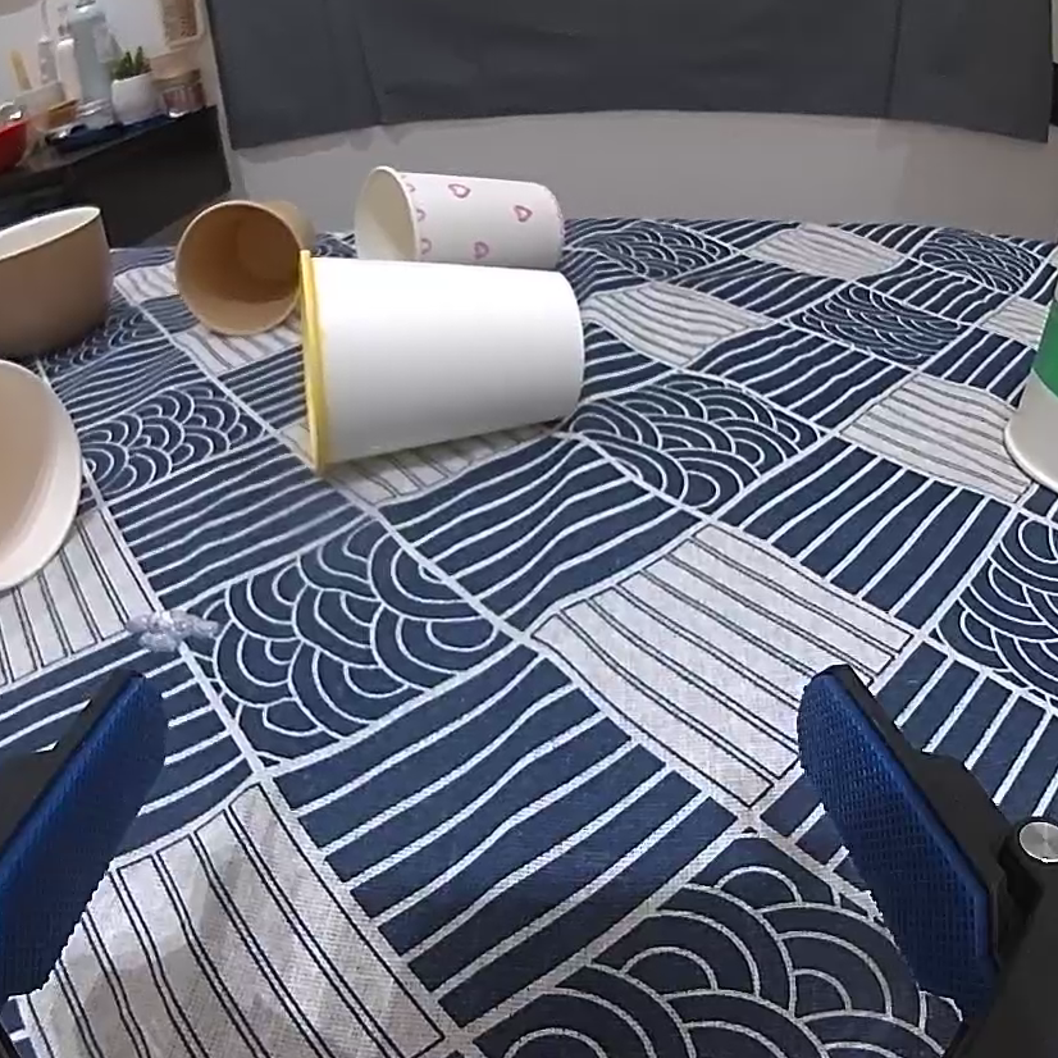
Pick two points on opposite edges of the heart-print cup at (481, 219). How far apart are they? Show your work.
Physical span: about 10.6 cm
Opposite edges: (356, 212), (562, 225)
Apparent span = sqrt((562 - 356)^2 + (225 - 212)^2) = 206 px
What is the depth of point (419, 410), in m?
0.250
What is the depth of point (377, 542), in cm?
23.7
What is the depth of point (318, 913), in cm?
13.5
